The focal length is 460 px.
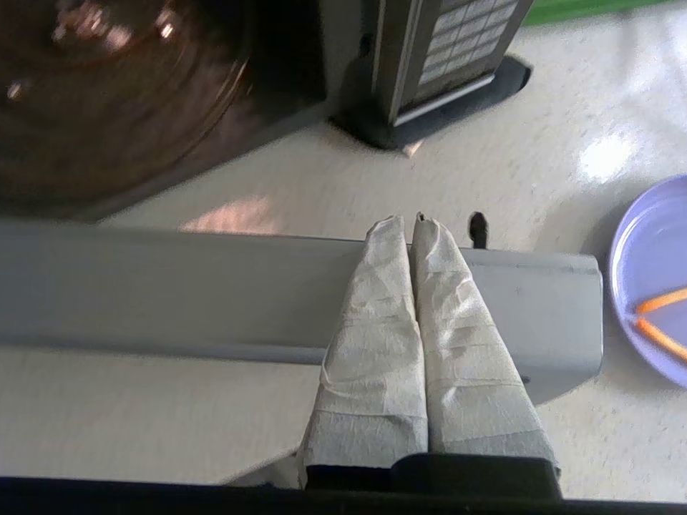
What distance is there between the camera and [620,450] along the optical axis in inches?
15.12

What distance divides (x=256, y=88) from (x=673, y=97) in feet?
1.261

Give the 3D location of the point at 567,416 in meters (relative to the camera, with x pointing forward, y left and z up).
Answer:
(0.388, -0.193, -0.138)

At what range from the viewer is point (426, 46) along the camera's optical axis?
321mm

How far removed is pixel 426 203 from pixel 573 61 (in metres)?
0.196

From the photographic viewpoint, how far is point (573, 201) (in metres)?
0.407

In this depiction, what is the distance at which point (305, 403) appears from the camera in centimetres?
39.0

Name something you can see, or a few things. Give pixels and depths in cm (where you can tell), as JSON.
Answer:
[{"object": "green board", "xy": [575, 9]}, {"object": "button panel", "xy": [451, 49], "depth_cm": 34.0}, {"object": "turntable", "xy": [80, 94]}]

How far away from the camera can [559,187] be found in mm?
408

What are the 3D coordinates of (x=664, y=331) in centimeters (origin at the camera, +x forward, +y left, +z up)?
(39.2, -28.4, -6.6)

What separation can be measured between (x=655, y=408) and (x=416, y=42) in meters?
0.366

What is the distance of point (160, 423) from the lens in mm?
390

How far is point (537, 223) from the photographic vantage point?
405mm

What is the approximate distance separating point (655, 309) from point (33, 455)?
1.796 feet

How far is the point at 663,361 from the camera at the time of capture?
382 millimetres
